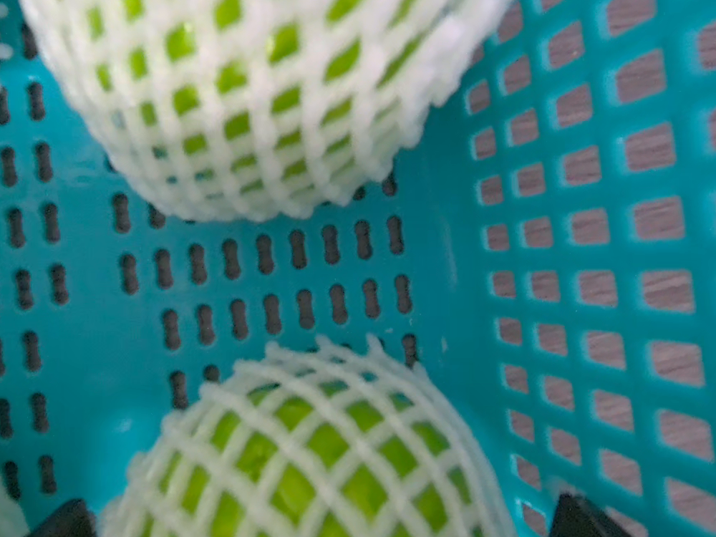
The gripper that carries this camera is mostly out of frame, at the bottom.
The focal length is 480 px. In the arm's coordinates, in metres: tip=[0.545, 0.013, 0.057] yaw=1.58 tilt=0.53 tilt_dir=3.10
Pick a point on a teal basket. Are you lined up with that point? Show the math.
Teal basket: pixel (714, 259)
Where the gripper would land: (337, 519)
Offset right in the picture ≈ 0.051 m
Offset up in the picture ≈ 0.048 m
Picture right, in the arm's axes = (cos(yaw), sin(yaw)) = (cos(1.58), sin(1.58)) = (-0.009, 1.000)
Picture up, in the arm's axes = (-sin(yaw), cos(yaw)) = (-1.000, -0.009)
Move = offset right * picture right + offset up * picture up = 0.051 * (-0.009, 1.000) + 0.048 * (-1.000, -0.009) = (-0.048, 0.051) m
Target = tip + move = (0.545, 0.013) + (-0.048, 0.051) = (0.497, 0.064) m
Distance to move = sqrt((-0.048)^2 + 0.051^2) = 0.070 m
Lined up (within 0.02 m)? 0.070 >= 0.02, so no
